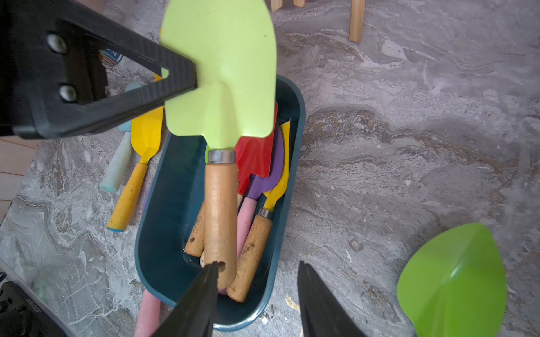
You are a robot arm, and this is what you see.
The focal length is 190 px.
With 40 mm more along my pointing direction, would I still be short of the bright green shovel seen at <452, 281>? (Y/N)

Y.

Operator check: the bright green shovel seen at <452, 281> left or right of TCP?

Right.

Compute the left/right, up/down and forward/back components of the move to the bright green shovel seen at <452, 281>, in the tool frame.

178 mm right / 79 mm down / 50 mm forward.

